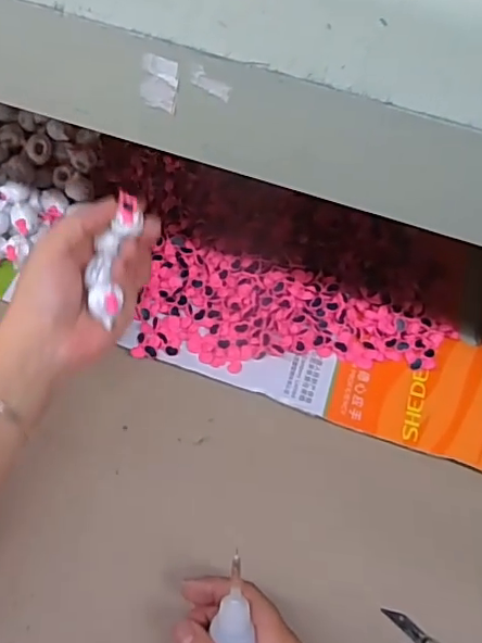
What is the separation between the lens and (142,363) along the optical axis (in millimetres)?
463

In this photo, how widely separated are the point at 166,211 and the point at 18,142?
14.0cm

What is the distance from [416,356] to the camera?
496 mm

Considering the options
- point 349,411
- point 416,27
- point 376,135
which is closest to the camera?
point 416,27

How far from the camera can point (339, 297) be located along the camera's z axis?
49.7cm

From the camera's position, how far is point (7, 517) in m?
0.39

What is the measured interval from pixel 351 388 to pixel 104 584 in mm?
227

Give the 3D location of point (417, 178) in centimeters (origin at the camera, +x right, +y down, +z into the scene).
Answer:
(12.0, -9.9, 43.3)

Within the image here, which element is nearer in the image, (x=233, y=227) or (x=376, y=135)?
(x=376, y=135)

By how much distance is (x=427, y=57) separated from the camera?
0.857 ft

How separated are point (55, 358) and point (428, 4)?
267 mm

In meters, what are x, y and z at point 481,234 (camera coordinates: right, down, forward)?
(0.170, -0.063, 0.455)

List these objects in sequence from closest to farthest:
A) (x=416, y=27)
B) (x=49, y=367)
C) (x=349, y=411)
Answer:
(x=416, y=27) < (x=49, y=367) < (x=349, y=411)

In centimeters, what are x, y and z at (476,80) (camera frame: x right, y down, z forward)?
(9.5, -9.8, 25.8)

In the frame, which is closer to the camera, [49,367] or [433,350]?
[49,367]

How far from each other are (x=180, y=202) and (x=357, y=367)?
19.8 centimetres

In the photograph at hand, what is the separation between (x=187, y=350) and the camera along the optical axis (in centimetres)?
47.2

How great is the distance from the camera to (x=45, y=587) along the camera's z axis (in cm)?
38.5

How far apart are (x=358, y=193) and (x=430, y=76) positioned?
18.1cm

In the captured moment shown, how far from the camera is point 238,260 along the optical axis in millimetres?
501

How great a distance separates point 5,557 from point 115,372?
0.478 ft

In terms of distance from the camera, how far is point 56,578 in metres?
0.39

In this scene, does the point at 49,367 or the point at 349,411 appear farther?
the point at 349,411
